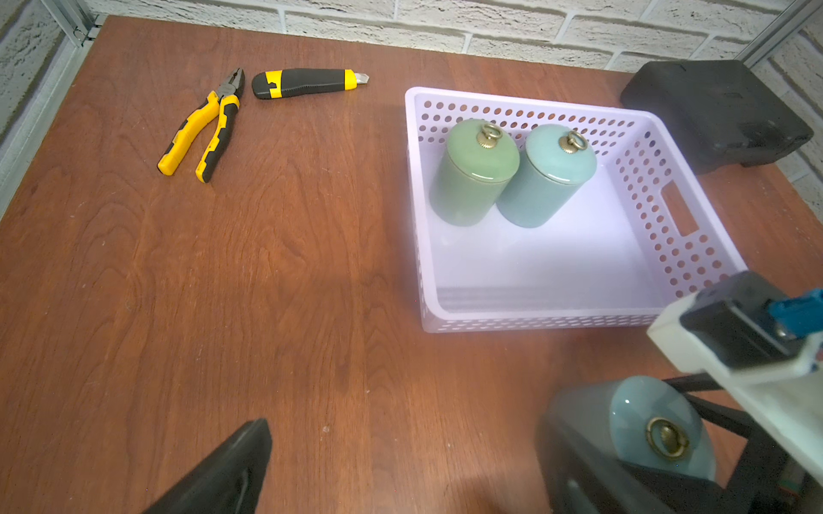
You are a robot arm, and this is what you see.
For someone facing the lens head-on, which arm, right or left, would have to reach across their body to touch the basket at <613, 259>? -> right
Is a rightward sweep from the image centre the one that risks meeting the grey-green tea canister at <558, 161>? -> yes
